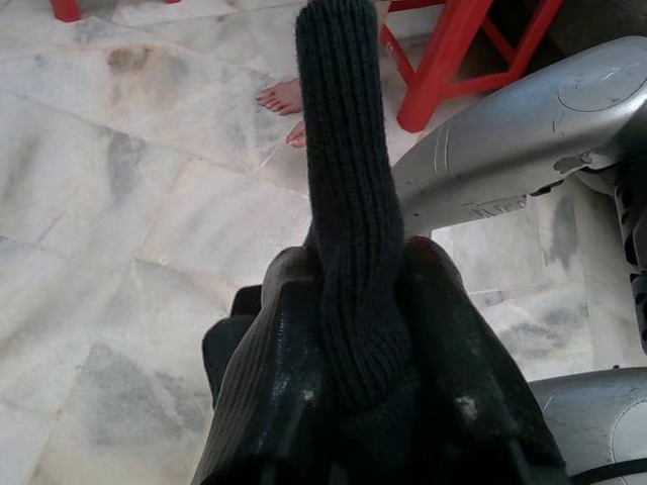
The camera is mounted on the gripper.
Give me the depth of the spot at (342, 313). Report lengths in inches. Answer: around 2.4 inches
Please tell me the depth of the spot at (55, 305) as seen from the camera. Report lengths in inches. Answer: around 30.3 inches
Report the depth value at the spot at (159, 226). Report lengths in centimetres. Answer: around 86.0 centimetres
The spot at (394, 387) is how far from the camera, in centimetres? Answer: around 5.9 centimetres
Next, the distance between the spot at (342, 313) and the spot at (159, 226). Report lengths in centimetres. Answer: around 87.7 centimetres
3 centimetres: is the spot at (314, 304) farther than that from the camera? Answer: yes
